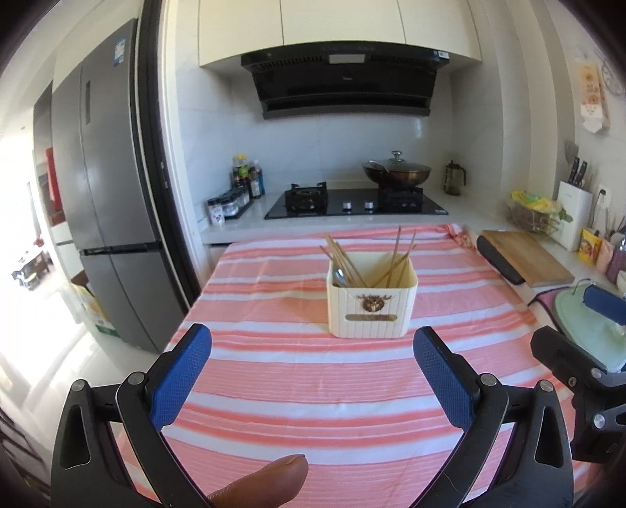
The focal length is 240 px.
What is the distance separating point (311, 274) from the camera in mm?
667

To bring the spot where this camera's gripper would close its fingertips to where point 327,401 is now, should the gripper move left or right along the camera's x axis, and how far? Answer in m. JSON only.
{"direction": "right", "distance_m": 0.027}

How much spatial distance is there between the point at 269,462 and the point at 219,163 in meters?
1.167

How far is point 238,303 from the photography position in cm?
58.1

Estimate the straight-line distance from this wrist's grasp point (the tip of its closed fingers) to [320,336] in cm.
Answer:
35.9

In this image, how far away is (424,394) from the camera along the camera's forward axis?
32.1cm

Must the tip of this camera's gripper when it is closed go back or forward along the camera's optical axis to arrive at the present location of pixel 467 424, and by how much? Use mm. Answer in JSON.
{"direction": "back", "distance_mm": 77}

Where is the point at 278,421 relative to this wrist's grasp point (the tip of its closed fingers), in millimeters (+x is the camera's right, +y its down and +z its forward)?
(-49, 217, 178)

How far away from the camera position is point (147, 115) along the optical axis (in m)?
0.592

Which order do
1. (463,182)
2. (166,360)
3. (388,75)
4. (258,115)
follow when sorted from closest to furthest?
(166,360), (388,75), (463,182), (258,115)

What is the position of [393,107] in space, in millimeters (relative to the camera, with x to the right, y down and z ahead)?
(421, -776, 1009)

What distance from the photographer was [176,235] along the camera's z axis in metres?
0.823

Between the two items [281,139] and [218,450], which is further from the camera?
[281,139]

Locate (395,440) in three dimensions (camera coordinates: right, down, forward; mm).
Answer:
(123, 263, 261)

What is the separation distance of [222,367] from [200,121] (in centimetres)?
95.0

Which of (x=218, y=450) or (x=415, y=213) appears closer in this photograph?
(x=218, y=450)

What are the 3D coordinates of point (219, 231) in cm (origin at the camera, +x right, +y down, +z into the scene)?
(-35.9, -10.8, 89.7)

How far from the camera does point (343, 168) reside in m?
1.289

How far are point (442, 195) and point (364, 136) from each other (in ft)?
1.753

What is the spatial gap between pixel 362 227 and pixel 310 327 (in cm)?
44.8

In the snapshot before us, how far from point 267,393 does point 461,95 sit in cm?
150.4

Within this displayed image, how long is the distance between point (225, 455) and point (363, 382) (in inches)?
10.00

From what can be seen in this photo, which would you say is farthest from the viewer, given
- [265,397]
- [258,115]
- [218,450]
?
[258,115]

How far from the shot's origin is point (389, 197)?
3.288ft

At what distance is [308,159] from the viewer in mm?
1278

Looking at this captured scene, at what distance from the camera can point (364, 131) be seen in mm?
1175
